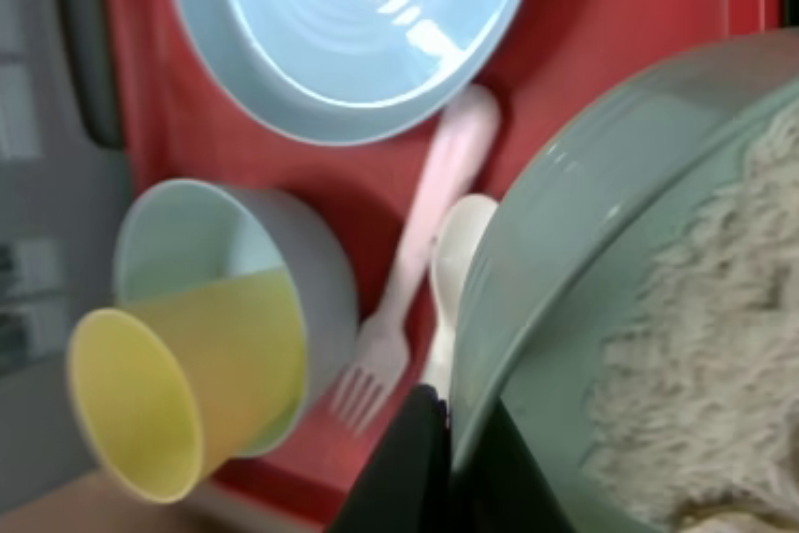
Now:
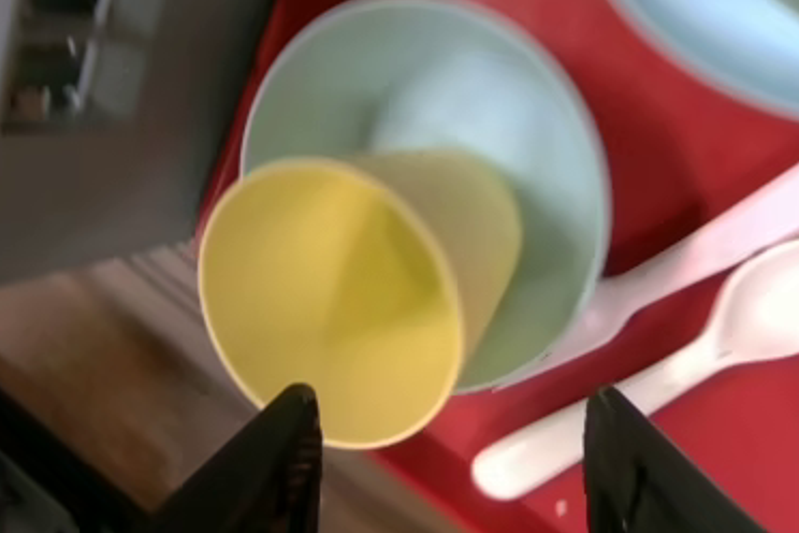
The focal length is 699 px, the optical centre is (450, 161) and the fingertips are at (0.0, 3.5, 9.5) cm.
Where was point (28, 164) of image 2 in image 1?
[11, 402]
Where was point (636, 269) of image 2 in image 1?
[384, 297]
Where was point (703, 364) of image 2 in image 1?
[446, 341]
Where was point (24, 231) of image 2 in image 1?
[27, 449]
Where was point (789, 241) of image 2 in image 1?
[443, 222]
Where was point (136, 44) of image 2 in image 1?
[55, 295]
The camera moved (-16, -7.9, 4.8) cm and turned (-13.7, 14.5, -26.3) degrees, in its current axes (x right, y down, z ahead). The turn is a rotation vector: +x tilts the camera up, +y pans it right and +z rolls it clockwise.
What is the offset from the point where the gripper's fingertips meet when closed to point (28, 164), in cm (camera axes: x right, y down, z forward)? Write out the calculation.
In image 1: (11, 402)
Lens distortion: small
With the camera's turn undone = (11, 402) rotated by (13.7, -14.5, 26.3) degrees = (-313, -42)
Parallax in x = -313 - 28 = -341 px
Pixels from centre = -313 - 450 = -763 px
Depth = (focal length * move right - pixels from centre * move ahead) / parallax = (699 * (-16) - (-763) * 4.8) / (-341) = (-11184 - (-3662.4)) / (-341) = -7521.6 / (-341) = 22.1 cm
Right of the camera ~ -13.5 cm
Down from the camera ~ 0.1 cm
From the fingertips = (right, down, depth) - fingertips = (-13.5, 0.1, 22.1) - (0.0, 3.5, 9.5) = (-13.5, -3.4, 12.6) cm
Would closing now pinch that exact spot? no
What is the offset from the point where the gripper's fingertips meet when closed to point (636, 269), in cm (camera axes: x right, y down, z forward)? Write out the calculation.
In image 1: (384, 297)
Lens distortion: small
With the camera's turn undone = (384, 297) rotated by (13.7, -14.5, 26.3) degrees = (186, 49)
Parallax in x = 186 - 636 = -450 px
Pixels from centre = 186 - 450 = -264 px
Depth = (focal length * move right - pixels from centre * move ahead) / parallax = (699 * (-16) - (-264) * 4.8) / (-450) = (-11184 - (-1267.2)) / (-450) = -9916.8 / (-450) = 22.0 cm
Right of the camera = (x - centre x) * depth / focal length = (636 - 450) * 22.0 / 699 = 5.9 cm
Down from the camera = (y - centre y) * depth / focal length = (269 - 161) * 22.0 / 699 = 3.4 cm
From the fingertips = (right, down, depth) - fingertips = (5.9, 3.4, 22.0) - (0.0, 3.5, 9.5) = (5.9, -0.1, 12.5) cm
Would closing now pinch that exact spot? no
